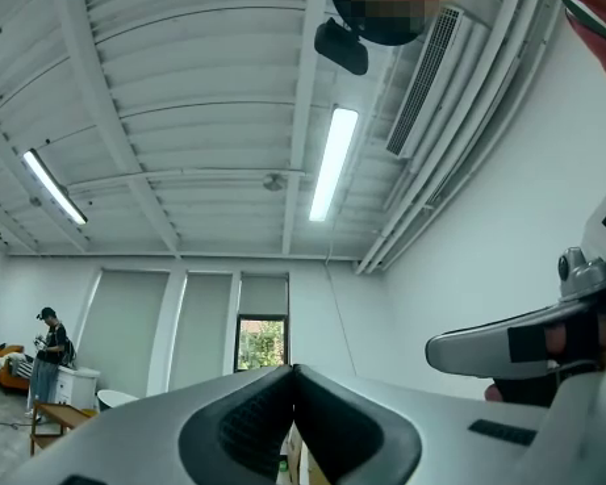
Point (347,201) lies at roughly 2.51 m from the camera.
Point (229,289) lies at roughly 3.10 m from the camera.
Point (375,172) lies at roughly 2.17 m from the camera.
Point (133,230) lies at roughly 2.93 m from the camera.
